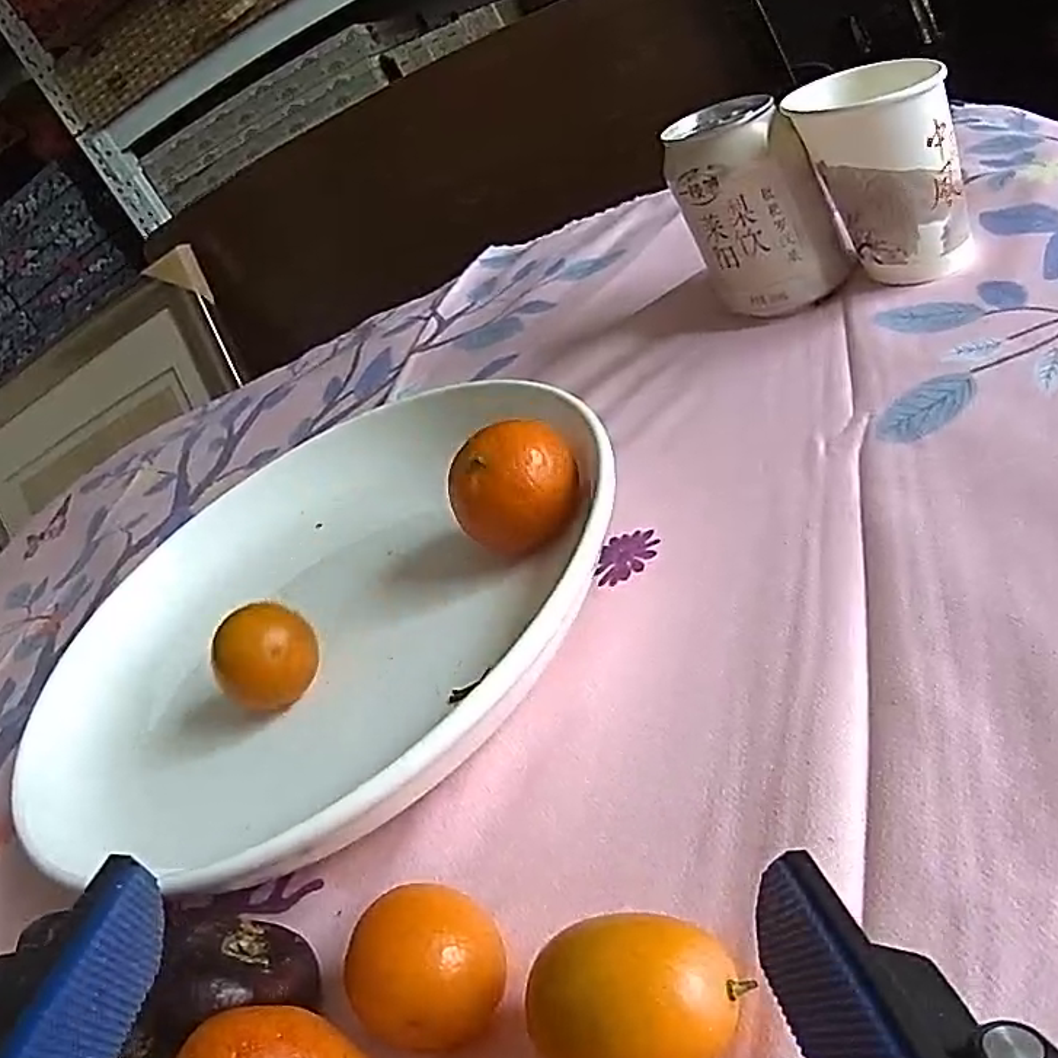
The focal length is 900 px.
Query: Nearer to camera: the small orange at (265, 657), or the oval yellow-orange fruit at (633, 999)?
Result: The oval yellow-orange fruit
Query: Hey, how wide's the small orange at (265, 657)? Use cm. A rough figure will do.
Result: 4 cm
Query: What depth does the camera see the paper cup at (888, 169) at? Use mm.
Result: 285 mm
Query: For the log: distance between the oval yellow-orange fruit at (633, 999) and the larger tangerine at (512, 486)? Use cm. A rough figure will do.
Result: 19 cm
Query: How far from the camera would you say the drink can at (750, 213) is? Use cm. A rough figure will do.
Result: 33 cm
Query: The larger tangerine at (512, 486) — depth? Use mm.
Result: 295 mm
